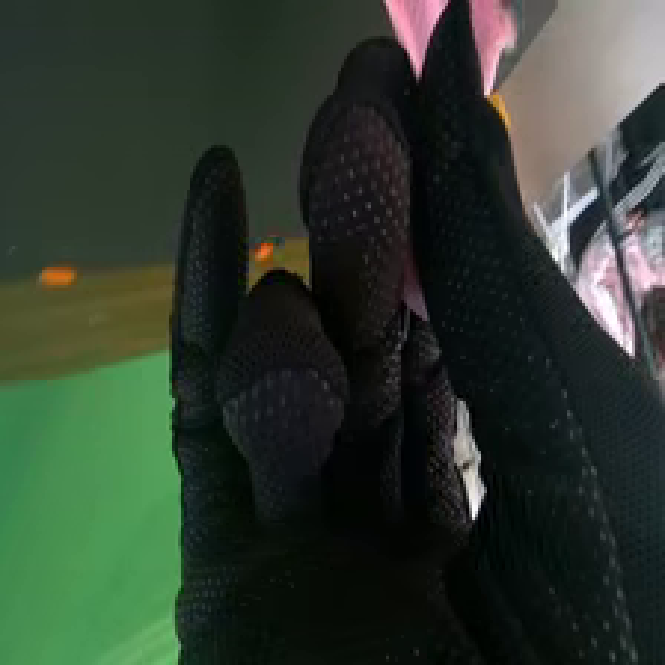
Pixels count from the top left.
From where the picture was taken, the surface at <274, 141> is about 22.6 centimetres away.
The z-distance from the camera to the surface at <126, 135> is 18.0 centimetres.
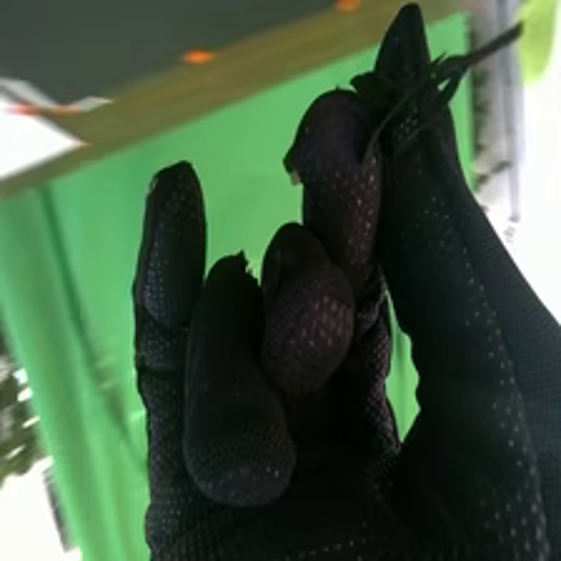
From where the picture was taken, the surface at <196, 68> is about 27.5 centimetres away.
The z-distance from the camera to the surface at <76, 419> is 114.6 centimetres.
